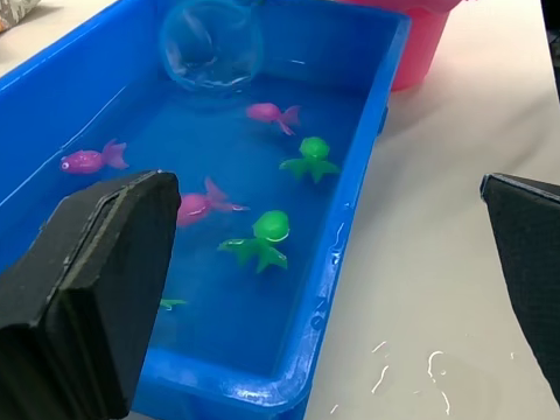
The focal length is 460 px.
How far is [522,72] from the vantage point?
42.6 centimetres

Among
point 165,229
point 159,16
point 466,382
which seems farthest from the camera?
point 159,16

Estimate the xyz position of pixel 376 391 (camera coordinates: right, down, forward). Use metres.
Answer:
(0.041, 0.079, 0.195)

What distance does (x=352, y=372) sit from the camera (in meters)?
0.20

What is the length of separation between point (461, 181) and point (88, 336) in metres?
0.29

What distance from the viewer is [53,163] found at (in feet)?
0.88

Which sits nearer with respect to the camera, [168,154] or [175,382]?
[175,382]

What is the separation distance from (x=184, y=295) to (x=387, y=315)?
0.10 m

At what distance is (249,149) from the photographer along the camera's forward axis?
0.963ft

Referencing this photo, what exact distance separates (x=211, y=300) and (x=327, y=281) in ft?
0.25

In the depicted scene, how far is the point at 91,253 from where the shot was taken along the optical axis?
62 mm

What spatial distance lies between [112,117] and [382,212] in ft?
0.61

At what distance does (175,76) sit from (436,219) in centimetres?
20.7

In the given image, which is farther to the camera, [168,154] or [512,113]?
[512,113]

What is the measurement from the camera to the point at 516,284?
8.5cm

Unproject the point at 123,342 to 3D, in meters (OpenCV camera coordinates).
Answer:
(-0.023, 0.019, 0.067)

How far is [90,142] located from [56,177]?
3.4 centimetres

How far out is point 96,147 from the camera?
283mm

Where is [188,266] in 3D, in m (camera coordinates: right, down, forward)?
(-0.045, 0.028, 0.224)

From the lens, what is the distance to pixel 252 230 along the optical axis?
0.24 m

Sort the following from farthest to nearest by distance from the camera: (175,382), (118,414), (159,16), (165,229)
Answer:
(159,16) > (175,382) > (165,229) > (118,414)

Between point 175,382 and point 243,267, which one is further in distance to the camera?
point 243,267

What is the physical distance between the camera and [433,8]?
12.39 inches
